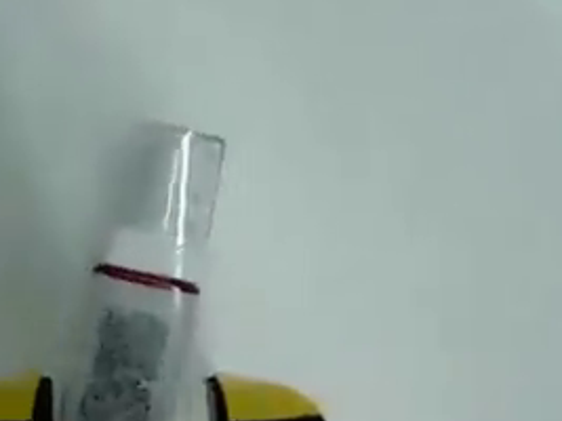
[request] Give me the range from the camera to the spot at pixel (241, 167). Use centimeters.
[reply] 14.2cm.
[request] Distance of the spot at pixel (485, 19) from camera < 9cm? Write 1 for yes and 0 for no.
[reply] 0
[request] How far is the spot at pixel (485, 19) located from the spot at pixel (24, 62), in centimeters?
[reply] 20.8cm.
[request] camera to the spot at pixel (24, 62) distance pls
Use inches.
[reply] 5.0in.
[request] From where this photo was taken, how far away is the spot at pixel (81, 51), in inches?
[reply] 5.3in.
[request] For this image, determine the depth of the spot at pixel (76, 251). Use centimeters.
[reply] 12.3cm.
